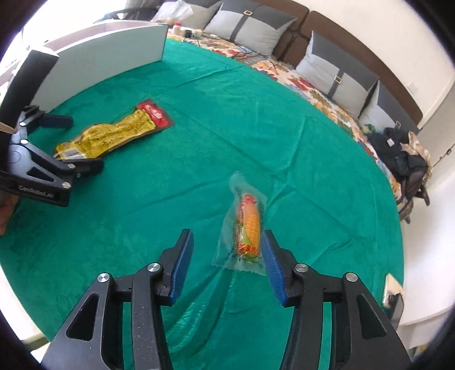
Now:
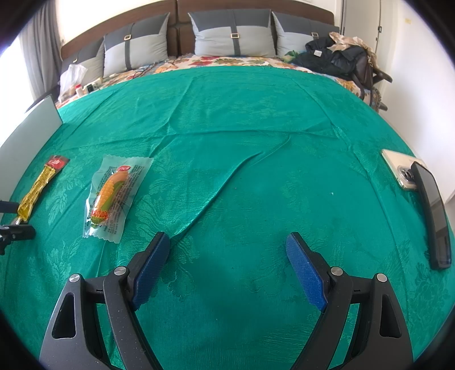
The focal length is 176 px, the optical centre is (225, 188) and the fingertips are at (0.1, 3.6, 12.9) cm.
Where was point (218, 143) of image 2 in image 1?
[318, 220]
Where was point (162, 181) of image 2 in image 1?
[281, 233]
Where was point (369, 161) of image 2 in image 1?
[377, 279]
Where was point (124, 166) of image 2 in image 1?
[250, 195]
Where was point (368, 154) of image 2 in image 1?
[380, 272]
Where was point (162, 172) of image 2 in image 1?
[281, 224]
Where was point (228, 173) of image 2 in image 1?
[318, 252]
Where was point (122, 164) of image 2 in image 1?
[248, 192]
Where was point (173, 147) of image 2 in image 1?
[291, 202]
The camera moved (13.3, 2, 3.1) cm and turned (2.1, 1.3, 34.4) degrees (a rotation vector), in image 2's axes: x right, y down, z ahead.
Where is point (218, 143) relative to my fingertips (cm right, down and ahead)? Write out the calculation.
Match in image 1: (318, 220)
Lens distortion: too large to triangulate
Depth ≈ 18.3 cm
Right of the camera = (x − centre x) × depth ÷ focal length = (218 − 225) × 18.3 ÷ 176 = -0.7 cm
Down from the camera = (y − centre y) × depth ÷ focal length = (143 − 188) × 18.3 ÷ 176 = -4.7 cm
From the fingertips = (right, down, depth) − fingertips = (-0.7, -4.7, 18.3) − (0.1, 3.6, 12.9) = (-0.8, -8.3, 5.4) cm
Would the fingertips close on that exact spot? no
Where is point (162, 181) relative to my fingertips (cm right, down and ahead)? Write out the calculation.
Match in image 1: (281, 233)
Lens distortion: small
Without the rotation = (281, 233) rotated by (-2.1, -1.3, -34.4) degrees = (295, 201)
Parallax in x = 295 − 162 = 133 px
Pixels from centre = 295 − 225 = 70 px
Depth = (focal length × move right − pixels from centre × move ahead) ÷ parallax = (176 × 13.3 − 70 × 3.1) ÷ 133 = (2340.8 − 217) ÷ 133 = 2123.8 ÷ 133 = 16.0 cm
Right of the camera ≈ -5.9 cm
Down from the camera ≈ -0.7 cm
From the fingertips = (right, down, depth) − fingertips = (-5.9, -0.7, 16.0) − (0.1, 3.6, 12.9) = (-6.0, -4.3, 3.1) cm
Would the fingertips close on that exact spot? no
